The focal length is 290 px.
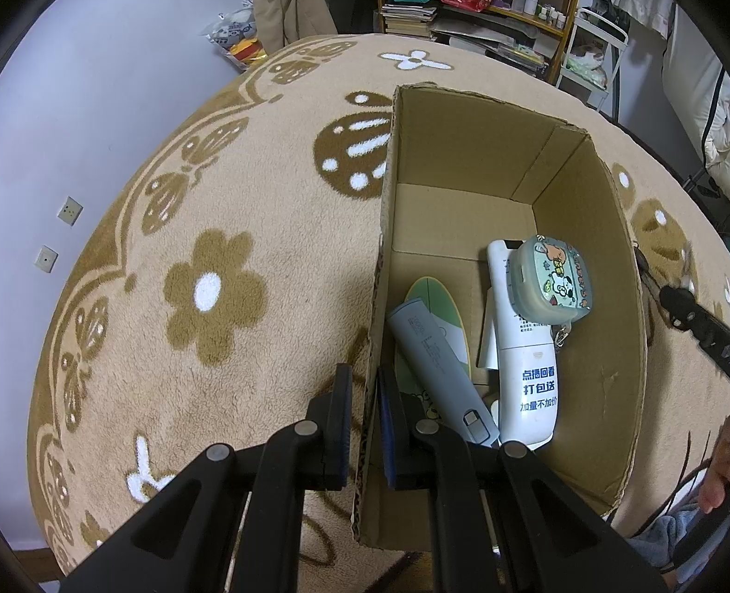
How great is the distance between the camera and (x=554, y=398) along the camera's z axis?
5.77 inches

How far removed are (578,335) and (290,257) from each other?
22.9cm

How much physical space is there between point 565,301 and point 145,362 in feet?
1.122

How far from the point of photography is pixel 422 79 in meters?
0.298

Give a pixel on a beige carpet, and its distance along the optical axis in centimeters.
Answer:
(204,292), 22.8 centimeters

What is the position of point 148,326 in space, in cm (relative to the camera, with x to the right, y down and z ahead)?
(-21.3, 2.9, 22.2)

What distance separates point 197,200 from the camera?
265 mm

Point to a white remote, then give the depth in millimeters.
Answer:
(524, 366), 153 millimeters

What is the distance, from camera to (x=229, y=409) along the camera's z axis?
196 millimetres

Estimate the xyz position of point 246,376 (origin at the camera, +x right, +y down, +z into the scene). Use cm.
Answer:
(-9.2, 6.2, 20.3)

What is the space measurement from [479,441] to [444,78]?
1.375 ft

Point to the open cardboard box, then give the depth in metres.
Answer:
(460, 149), 0.188 metres

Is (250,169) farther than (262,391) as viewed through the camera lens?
Yes

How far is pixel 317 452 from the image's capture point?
73 mm

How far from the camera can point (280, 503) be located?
0.163ft

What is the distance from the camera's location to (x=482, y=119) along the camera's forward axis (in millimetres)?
154

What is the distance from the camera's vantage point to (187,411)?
0.637ft

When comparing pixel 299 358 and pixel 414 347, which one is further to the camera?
pixel 299 358

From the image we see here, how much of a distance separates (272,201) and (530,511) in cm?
27.7

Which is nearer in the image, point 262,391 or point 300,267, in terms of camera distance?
point 262,391

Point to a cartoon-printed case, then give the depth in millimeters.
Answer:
(553,283), 141 millimeters
